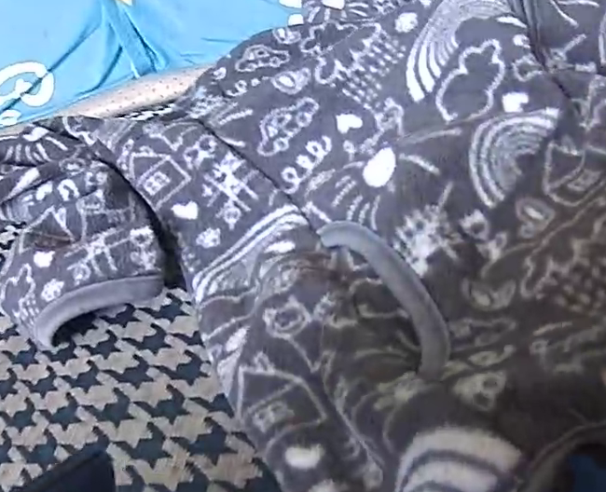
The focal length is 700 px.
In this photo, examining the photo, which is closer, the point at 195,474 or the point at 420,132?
the point at 195,474

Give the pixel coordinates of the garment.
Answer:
[472,229]

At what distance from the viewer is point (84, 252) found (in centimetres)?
30.8

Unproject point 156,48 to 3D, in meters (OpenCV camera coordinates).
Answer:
(-0.127, -0.171, 0.577)

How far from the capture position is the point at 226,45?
56.6 cm

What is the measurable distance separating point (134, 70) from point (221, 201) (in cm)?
32.1

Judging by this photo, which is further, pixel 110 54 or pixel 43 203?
pixel 110 54

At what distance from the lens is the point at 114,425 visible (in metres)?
0.254

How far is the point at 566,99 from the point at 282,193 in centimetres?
12.9

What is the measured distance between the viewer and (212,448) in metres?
0.228

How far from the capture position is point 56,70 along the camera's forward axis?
606 mm

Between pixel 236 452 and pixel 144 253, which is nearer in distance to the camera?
pixel 236 452

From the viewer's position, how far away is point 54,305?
298mm

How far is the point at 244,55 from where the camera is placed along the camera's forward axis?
462 mm

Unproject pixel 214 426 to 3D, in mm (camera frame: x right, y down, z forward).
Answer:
(-31, 63, 238)

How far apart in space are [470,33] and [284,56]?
21.2 centimetres

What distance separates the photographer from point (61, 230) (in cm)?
34.1

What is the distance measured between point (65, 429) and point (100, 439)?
0.021 metres
